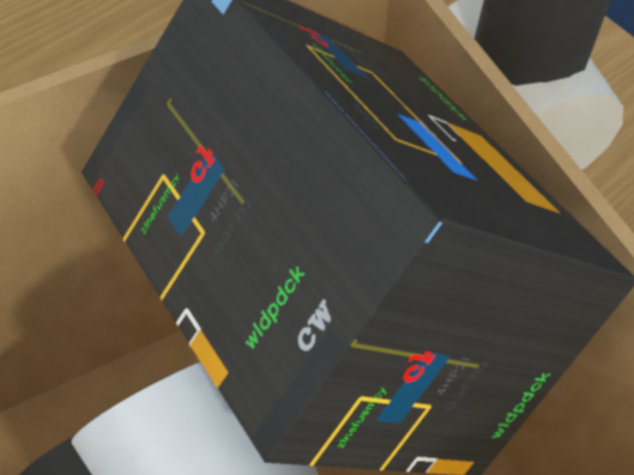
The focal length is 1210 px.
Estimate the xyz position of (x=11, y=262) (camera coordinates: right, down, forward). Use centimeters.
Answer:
(-13.2, 1.1, 52.5)

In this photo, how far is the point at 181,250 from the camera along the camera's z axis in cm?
38.9

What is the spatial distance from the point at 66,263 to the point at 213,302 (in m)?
0.191

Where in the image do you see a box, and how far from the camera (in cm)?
[344,239], 33.8 cm

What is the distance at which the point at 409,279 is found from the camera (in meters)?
0.324

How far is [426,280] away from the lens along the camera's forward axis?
328 mm

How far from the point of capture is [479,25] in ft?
1.832

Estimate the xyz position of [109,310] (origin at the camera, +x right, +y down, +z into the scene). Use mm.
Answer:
(-101, 36, 595)

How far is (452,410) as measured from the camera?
1.241 feet

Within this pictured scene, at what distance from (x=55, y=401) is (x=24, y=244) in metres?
0.130

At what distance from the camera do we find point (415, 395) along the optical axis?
362 mm

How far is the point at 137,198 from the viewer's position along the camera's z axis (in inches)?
16.17

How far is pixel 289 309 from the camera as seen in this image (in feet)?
1.144
